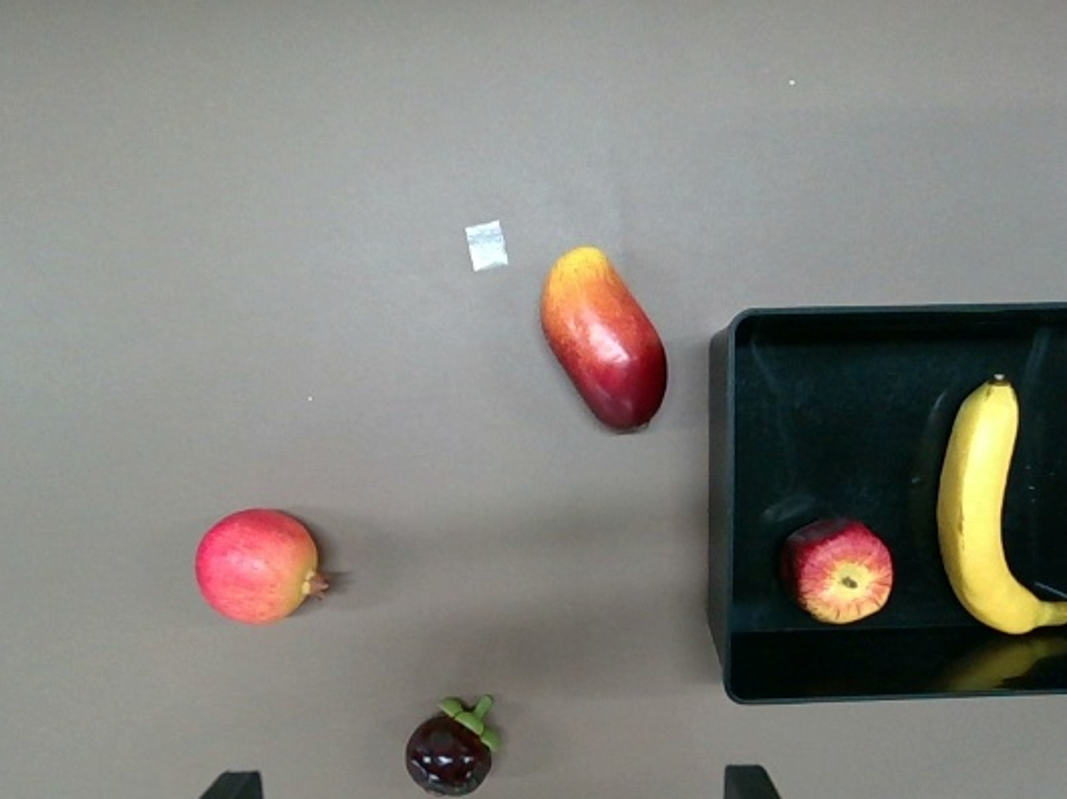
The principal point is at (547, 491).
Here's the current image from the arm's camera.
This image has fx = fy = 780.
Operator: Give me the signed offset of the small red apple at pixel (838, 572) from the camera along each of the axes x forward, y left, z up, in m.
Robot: (0.508, -0.190, -0.053)
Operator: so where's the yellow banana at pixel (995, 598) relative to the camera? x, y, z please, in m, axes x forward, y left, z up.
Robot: (0.543, -0.313, -0.075)
